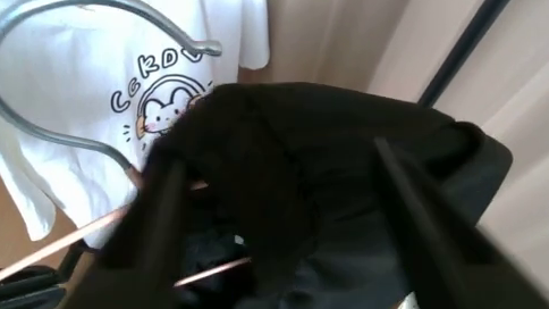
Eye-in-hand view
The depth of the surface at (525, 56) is 588 mm.
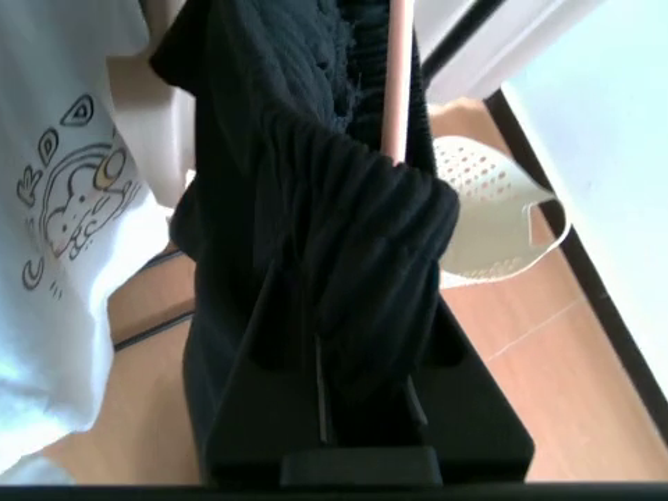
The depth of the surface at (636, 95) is 1212 mm.
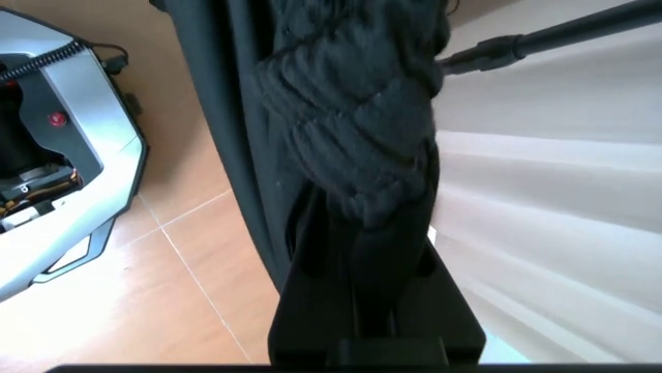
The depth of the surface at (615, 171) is 498 mm.
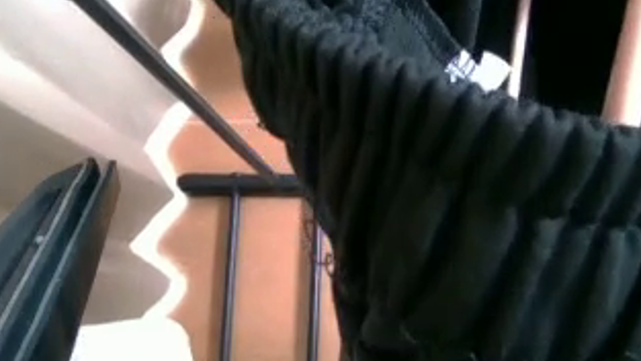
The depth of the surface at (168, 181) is 1287 mm.
